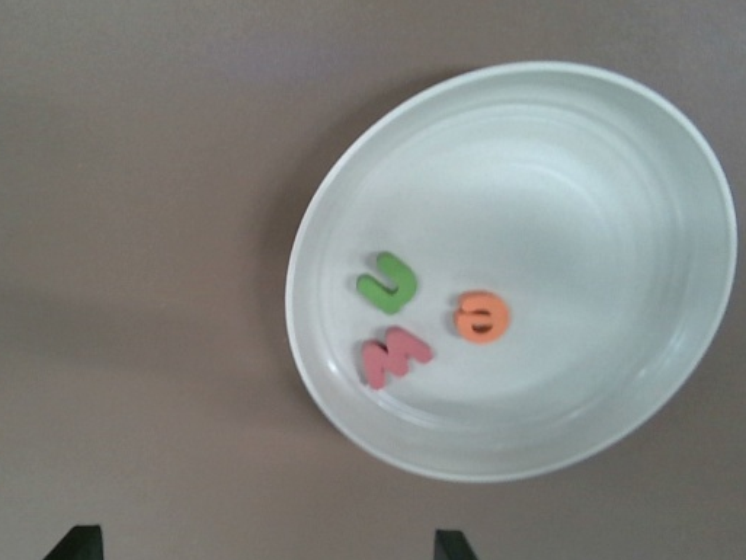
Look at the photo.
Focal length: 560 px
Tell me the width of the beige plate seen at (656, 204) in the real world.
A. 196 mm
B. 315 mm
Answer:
A
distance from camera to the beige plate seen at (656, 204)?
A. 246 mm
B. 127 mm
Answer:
A
